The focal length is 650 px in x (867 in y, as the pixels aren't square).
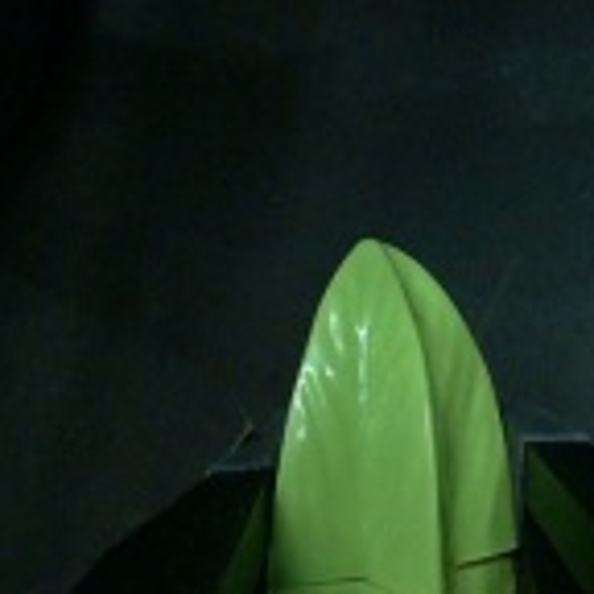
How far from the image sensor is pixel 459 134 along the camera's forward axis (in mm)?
206

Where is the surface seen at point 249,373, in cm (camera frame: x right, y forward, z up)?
(-1.7, 23.8, -2.1)

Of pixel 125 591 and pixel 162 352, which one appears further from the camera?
pixel 162 352

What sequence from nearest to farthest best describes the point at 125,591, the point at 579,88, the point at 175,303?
the point at 125,591
the point at 579,88
the point at 175,303

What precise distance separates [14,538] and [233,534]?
24.1cm

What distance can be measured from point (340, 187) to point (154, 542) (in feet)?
0.49

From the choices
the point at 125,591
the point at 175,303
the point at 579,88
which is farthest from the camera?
the point at 175,303

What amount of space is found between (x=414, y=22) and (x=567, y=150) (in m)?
0.06

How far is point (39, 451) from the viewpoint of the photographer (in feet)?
0.96

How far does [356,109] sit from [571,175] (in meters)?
0.07

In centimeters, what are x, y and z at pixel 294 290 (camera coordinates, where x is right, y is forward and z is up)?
(0.0, 23.2, 0.1)

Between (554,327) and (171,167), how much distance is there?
0.519ft

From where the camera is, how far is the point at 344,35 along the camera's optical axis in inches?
9.17

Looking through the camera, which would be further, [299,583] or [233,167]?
[233,167]

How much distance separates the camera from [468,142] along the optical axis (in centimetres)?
20.5

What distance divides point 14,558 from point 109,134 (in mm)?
147

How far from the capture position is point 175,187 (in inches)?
10.52

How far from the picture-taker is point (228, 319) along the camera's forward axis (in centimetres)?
24.6

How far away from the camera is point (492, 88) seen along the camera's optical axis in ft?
0.66

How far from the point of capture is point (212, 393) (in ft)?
0.81

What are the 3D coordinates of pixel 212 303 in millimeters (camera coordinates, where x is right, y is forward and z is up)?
(-32, 251, -2)

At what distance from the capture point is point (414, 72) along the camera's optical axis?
0.712 ft
